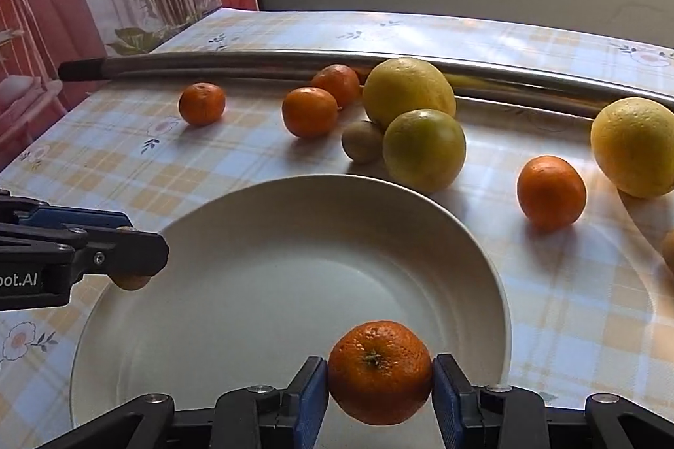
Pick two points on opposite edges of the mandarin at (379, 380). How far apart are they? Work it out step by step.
Actual span: about 3.1 cm
Edges: (378, 320), (381, 425)
Span in the image = sqrt((381 - 378)^2 + (425 - 320)^2) = 105 px
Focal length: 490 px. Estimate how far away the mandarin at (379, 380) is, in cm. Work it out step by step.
Depth = focal length * actual span / span in the image = 490 * 3.1 / 105 = 14.5 cm
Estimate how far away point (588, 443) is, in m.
0.08
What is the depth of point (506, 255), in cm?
24.3
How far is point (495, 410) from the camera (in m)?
0.10
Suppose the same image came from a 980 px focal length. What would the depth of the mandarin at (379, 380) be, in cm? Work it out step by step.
Depth = focal length * actual span / span in the image = 980 * 3.1 / 105 = 28.9 cm
